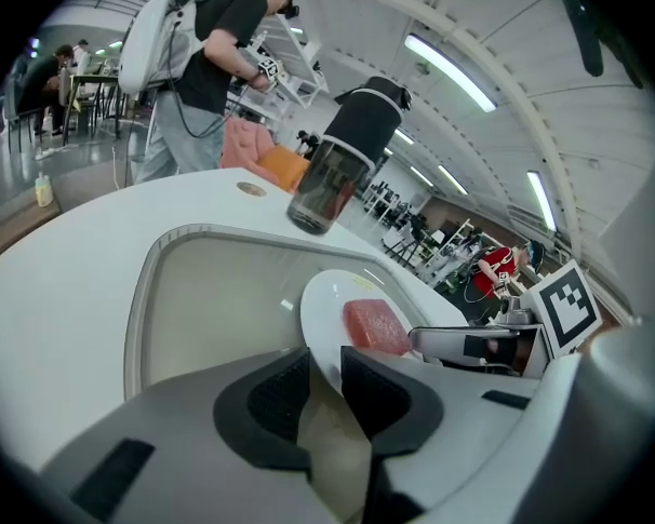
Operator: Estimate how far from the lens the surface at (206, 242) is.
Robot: Roughly 5.3 inches.
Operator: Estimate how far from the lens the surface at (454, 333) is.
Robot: Roughly 4.8 inches.
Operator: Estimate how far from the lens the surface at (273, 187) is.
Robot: Roughly 13.5 inches.
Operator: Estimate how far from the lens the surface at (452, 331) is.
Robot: Roughly 4.9 inches.
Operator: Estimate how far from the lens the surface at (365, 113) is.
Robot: Roughly 6.5 inches.
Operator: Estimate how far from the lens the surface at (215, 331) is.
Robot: Roughly 3.5 inches.
